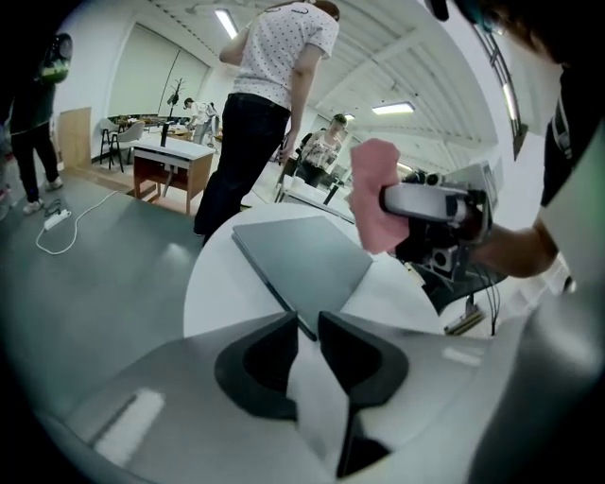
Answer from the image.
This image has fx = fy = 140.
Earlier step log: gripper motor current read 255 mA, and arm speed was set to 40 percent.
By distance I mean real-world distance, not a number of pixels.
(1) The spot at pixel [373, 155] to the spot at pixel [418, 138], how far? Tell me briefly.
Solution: My estimate is 4442 mm.
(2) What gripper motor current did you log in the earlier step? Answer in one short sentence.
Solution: The gripper motor current was 255 mA.
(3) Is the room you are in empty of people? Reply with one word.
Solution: No
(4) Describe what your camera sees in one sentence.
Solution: Black gripper fingers point towards a flat grey rectangular object on a round white surface, with a pink item held by another device on the right and several people standing in a bright room with desks.
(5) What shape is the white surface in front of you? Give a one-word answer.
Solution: Round
